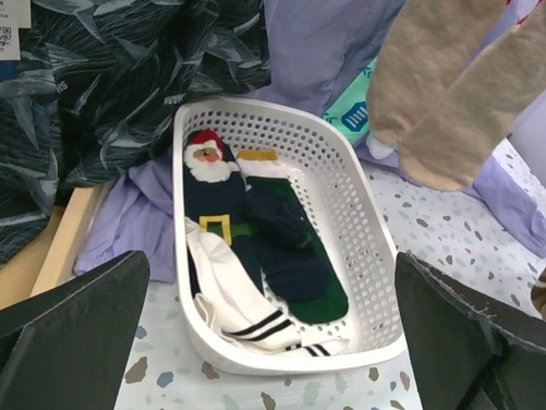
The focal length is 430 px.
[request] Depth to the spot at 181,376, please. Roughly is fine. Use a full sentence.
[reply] The spot at 181,376 is at a depth of 39 cm.
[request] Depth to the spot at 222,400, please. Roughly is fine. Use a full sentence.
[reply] The spot at 222,400 is at a depth of 39 cm.
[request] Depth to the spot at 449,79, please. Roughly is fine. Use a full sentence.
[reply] The spot at 449,79 is at a depth of 35 cm.
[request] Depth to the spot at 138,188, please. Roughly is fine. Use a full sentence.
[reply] The spot at 138,188 is at a depth of 49 cm.
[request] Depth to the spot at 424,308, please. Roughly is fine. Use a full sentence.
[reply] The spot at 424,308 is at a depth of 12 cm.
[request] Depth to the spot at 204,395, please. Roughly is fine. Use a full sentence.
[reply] The spot at 204,395 is at a depth of 39 cm.
